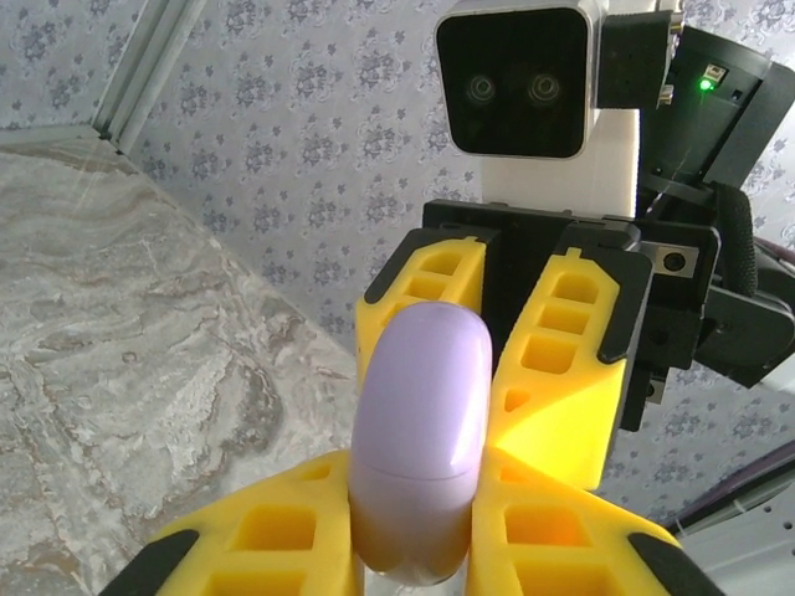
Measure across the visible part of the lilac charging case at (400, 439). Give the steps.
Physical size ~ 1.9 cm
Endpoints: (352, 432), (481, 452)
Size in pixels = sqrt((481 - 352)**2 + (452 - 432)**2) = 131 px
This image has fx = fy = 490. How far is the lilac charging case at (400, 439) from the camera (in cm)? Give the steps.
Depth = focal length * physical size / size in pixels = 490 * 1.9 / 131 = 7.1 cm
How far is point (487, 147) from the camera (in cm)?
15.1
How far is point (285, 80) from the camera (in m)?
0.630
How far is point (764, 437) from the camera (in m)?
0.669
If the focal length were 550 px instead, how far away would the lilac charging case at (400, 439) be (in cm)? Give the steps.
Depth = focal length * physical size / size in pixels = 550 * 1.9 / 131 = 8.0 cm
